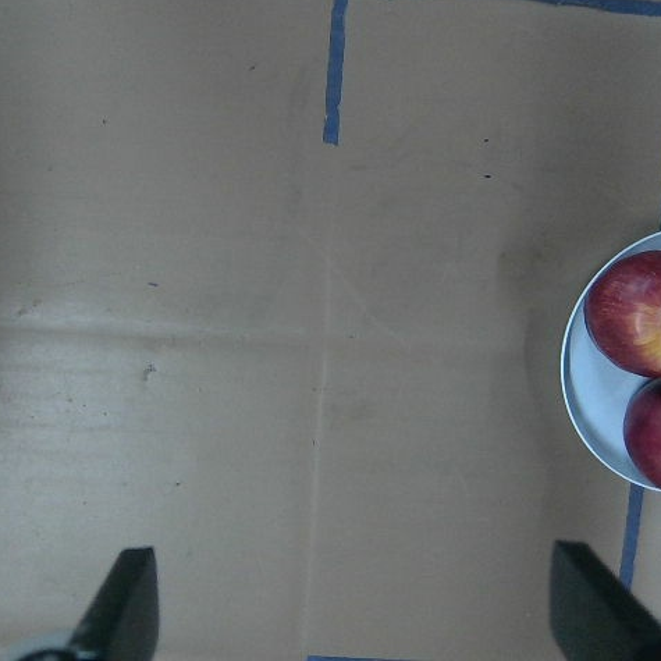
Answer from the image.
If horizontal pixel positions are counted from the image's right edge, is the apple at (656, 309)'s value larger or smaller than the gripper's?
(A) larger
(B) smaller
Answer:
B
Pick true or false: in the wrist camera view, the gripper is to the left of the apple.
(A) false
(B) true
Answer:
B
